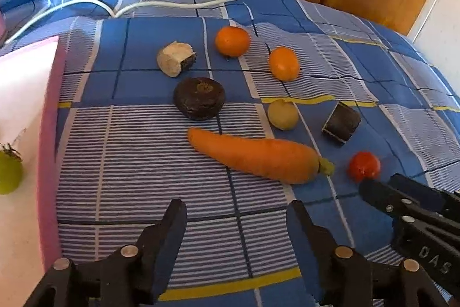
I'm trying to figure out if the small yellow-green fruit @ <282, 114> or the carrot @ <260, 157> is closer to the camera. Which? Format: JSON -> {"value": "carrot"}
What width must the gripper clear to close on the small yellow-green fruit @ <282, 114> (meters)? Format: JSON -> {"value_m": 0.029}
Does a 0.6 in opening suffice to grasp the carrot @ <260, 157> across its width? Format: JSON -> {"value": false}
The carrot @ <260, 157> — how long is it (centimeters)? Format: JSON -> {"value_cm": 11.3}
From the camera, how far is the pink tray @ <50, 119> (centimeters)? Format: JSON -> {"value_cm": 14.6}
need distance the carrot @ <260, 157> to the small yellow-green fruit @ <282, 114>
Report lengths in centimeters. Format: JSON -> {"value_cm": 5.6}
